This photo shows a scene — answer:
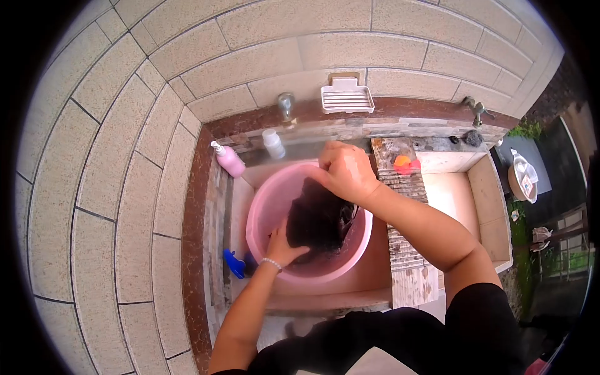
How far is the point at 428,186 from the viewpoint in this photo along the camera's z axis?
3.178 feet

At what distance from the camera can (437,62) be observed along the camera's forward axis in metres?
0.310

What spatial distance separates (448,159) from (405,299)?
58.9cm

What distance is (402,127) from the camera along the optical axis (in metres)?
0.598

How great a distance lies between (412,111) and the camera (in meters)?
0.515

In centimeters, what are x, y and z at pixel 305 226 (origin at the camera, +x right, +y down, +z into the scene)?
(-1.4, 8.6, 59.2)

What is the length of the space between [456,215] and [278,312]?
117.9 cm

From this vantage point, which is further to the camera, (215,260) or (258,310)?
(215,260)

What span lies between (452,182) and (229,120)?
113.2 centimetres

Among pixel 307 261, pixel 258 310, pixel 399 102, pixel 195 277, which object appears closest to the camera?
pixel 258 310

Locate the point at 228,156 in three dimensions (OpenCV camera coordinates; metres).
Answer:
(-0.266, -0.136, 0.578)

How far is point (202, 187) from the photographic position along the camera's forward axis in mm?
521

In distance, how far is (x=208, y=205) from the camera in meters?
0.550

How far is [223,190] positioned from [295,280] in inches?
16.13

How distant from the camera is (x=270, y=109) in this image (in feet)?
1.673

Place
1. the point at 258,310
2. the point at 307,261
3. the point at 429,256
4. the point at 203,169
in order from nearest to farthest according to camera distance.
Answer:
the point at 429,256
the point at 258,310
the point at 203,169
the point at 307,261

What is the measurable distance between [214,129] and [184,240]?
1.203 ft

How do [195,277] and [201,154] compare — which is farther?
[201,154]

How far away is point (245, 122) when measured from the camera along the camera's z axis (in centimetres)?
55.1

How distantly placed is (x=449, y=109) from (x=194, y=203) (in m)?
0.859

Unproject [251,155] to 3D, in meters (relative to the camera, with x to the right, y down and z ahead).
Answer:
(-0.229, -0.169, 0.723)

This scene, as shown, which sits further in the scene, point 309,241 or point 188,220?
point 309,241

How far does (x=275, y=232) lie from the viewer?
0.523 meters
